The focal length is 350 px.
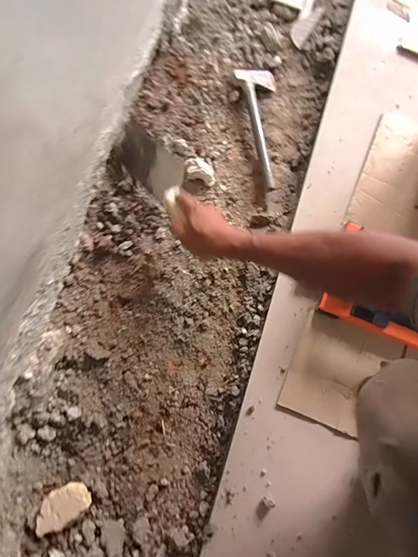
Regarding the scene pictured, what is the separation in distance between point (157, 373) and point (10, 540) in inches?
12.32

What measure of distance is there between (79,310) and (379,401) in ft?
1.63

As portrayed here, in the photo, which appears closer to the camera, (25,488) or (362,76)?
(25,488)

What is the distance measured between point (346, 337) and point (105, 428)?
0.43m

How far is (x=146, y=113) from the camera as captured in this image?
667 millimetres

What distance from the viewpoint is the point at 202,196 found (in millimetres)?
654

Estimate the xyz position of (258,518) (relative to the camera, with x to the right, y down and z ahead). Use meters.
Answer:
(0.075, 0.367, 0.551)

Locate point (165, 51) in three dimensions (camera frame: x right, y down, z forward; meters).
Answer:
(-0.088, -0.458, 0.692)

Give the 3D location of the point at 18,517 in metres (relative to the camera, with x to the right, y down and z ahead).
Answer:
(-0.290, 0.363, 0.560)

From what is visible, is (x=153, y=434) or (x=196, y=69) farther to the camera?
(x=196, y=69)

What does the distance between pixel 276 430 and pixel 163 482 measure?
0.642 feet

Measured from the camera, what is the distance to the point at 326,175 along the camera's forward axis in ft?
2.10

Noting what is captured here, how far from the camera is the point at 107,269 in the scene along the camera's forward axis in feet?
2.08

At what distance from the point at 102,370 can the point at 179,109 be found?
1.682 ft

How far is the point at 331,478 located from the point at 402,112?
0.67 metres

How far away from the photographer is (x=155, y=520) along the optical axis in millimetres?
565

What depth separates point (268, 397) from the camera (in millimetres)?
577

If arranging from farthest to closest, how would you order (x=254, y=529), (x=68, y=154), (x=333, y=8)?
(x=333, y=8) > (x=254, y=529) > (x=68, y=154)

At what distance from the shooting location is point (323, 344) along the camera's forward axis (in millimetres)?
598

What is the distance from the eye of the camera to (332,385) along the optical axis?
587 mm

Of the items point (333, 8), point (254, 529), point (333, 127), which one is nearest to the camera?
point (254, 529)

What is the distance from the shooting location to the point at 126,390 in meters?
0.60

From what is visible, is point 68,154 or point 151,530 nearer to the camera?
point 68,154
